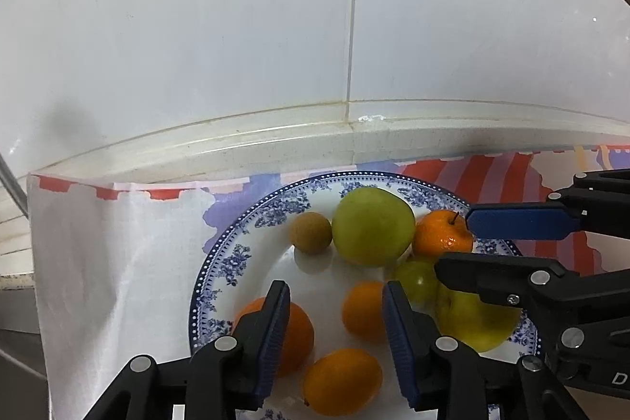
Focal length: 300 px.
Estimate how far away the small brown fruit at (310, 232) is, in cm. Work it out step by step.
Real span ~ 2.7 cm
Endpoints: (310, 211), (310, 255)
Apparent span = 255 - 211 = 44 px
Distance from the camera = focal length * real span / apparent span = 300 * 2.7 / 44 = 18.4 cm
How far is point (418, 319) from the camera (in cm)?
9.3
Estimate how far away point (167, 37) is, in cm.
14.4
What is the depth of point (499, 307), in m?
0.122
